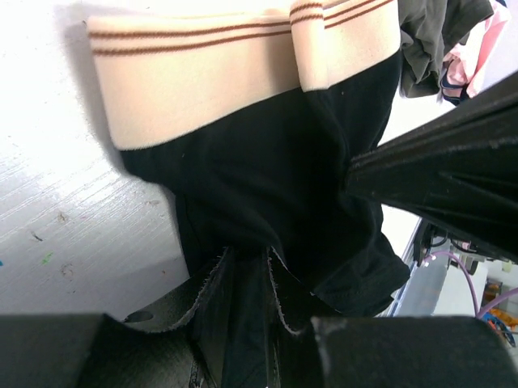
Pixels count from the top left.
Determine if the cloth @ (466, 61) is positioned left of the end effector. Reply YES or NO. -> NO.
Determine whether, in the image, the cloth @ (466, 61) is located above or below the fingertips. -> Above.
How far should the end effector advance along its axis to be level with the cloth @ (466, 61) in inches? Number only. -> 13.1
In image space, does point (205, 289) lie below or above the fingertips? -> Below.
